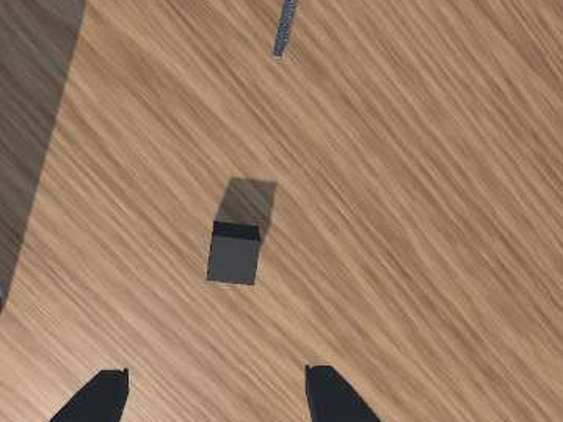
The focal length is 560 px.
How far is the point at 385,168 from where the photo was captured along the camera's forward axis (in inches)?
10.66

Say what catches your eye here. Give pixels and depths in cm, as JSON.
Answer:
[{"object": "cube", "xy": [234, 253], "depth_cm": 25.2}]

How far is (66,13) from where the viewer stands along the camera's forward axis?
237 mm

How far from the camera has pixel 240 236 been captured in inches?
9.99

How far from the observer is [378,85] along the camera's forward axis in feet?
0.851

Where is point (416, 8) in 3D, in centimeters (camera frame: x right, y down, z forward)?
(6.1, -9.3, 25.1)

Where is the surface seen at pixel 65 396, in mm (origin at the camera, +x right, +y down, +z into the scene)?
(-111, 94, 288)

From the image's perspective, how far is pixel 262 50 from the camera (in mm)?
250

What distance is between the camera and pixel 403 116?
26.5cm

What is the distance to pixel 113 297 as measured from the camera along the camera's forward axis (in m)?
0.276

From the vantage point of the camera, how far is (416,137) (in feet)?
0.879
